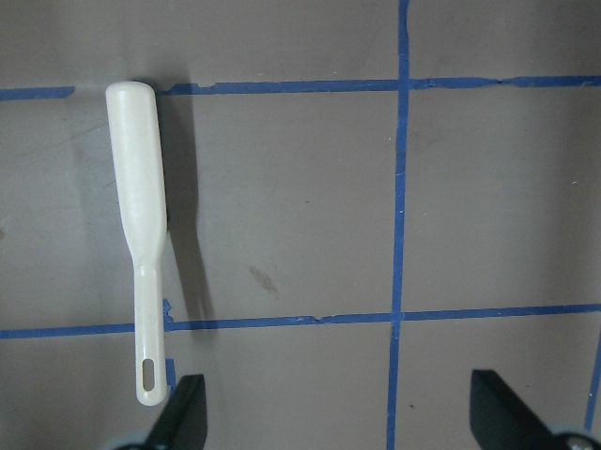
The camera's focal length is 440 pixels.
For pointing straight at the brush handle at (130, 98), is the needed shift up or down in the camera frame? Answer in a sentence. -> Move the hand up.
Is the brush handle at (130, 98) left or right of the gripper, and by how much? (in inches) Tell me briefly. -> Roughly 5.9 inches to the left.
Forward distance along the approach axis, fingertips to the brush handle at (130, 98)? (in inches) Tell me briefly. -> Close to 8.1 inches.
